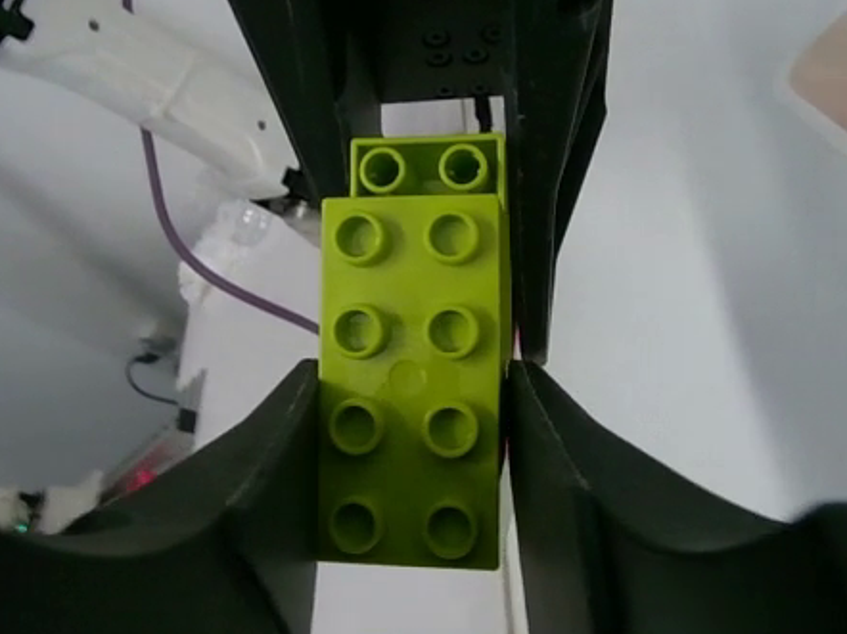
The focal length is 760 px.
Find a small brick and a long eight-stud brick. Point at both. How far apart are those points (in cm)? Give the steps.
Small brick: pixel (422, 165), depth ≈ 14.8 cm
Long eight-stud brick: pixel (412, 374), depth ≈ 12.9 cm
Difference across the image ≈ 3.8 cm
Depth difference = 14.8 − 12.9 = 1.9 cm
Total distance = √(difference across the image² + depth difference²) = √(3.8² + 1.9²) = 4.2 cm
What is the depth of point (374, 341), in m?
0.128
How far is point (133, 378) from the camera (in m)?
1.414
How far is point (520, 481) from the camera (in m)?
0.120
